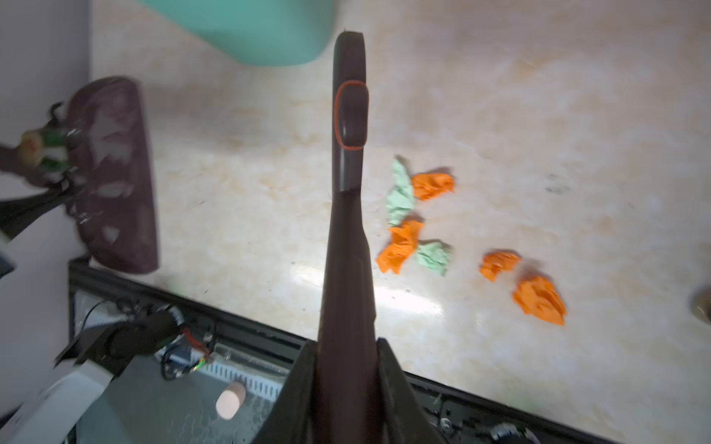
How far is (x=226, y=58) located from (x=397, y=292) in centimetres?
45.7

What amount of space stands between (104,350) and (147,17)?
532 mm

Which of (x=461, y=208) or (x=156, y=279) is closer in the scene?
(x=461, y=208)

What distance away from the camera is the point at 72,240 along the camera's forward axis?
0.579 meters

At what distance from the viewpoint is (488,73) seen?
326mm

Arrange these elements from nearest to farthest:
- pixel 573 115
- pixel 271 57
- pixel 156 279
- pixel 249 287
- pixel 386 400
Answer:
pixel 386 400, pixel 573 115, pixel 271 57, pixel 249 287, pixel 156 279

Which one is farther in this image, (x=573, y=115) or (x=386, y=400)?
(x=573, y=115)

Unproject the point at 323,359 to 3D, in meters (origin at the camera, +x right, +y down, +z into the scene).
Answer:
(-0.007, 0.042, 0.076)

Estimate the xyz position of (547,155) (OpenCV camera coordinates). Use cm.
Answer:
(25.8, -6.7, 31.7)

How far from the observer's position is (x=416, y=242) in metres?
0.361

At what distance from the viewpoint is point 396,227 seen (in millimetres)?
364

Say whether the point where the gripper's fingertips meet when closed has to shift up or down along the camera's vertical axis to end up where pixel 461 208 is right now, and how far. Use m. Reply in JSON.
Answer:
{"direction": "up", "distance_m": 0.054}

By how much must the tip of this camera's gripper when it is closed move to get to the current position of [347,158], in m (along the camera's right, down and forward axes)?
(0.002, -0.076, 0.034)

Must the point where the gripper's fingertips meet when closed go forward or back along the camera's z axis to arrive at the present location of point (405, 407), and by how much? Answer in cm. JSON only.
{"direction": "back", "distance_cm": 3.2}

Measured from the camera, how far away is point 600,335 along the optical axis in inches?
12.61

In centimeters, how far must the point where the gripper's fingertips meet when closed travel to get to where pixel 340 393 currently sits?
2.7

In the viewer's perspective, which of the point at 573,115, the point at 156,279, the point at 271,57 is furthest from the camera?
the point at 156,279

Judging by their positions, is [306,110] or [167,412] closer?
[306,110]

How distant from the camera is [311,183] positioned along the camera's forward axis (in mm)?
403

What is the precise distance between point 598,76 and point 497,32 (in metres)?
0.127

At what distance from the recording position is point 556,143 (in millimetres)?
314

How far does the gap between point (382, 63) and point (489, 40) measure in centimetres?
13.9

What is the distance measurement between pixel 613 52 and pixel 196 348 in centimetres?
75.2

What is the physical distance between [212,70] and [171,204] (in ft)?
0.802

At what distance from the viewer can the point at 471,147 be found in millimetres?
339

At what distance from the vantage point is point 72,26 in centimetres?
51.7

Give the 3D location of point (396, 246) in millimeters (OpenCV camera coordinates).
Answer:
(74, 47, 355)
